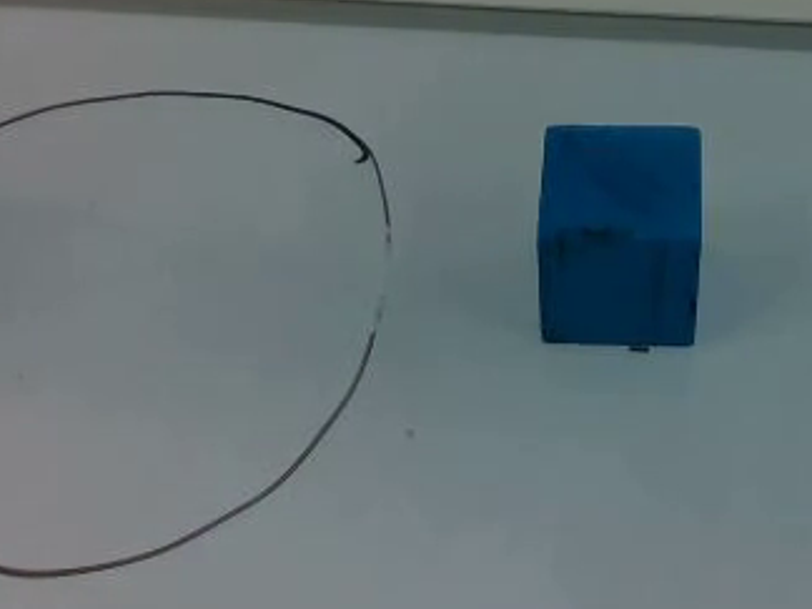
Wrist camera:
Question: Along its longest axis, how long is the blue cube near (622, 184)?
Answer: 69 mm

